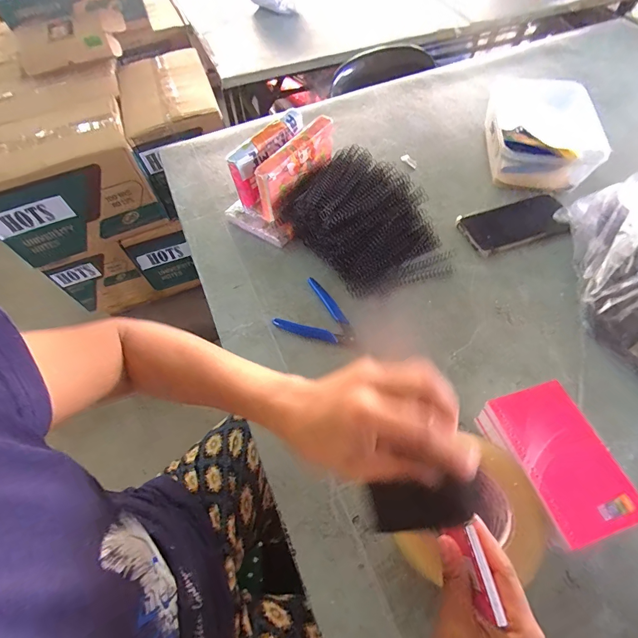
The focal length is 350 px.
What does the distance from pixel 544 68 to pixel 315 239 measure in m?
0.759

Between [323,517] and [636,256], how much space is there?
50.3 cm

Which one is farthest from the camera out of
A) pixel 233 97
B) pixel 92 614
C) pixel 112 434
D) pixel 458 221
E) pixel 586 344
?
pixel 233 97

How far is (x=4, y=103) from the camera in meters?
1.333

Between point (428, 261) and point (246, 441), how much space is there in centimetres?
38.1

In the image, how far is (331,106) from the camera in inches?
30.76

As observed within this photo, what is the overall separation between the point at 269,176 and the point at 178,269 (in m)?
1.080

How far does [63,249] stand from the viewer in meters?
1.193

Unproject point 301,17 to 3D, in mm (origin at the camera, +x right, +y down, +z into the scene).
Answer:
(-69, -1231, 1421)

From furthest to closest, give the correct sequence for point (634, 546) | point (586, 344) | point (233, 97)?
point (233, 97)
point (586, 344)
point (634, 546)

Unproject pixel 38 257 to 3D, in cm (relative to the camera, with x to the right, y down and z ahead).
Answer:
(-96.2, -20.9, 119.7)

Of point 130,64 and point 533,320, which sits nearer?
point 533,320

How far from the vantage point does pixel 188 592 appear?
14.44 inches

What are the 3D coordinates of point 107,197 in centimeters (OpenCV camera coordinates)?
(-66.8, -38.4, 110.0)

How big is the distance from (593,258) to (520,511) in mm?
371

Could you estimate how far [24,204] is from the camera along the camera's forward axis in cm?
104.3

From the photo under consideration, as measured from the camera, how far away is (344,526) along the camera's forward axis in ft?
1.150

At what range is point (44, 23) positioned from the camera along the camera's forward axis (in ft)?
4.929

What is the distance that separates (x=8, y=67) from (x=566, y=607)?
2.386 meters

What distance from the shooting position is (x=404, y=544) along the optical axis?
0.333 meters

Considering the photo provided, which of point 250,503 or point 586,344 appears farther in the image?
point 250,503

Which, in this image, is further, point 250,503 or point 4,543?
point 250,503

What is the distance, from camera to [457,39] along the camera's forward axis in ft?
4.445
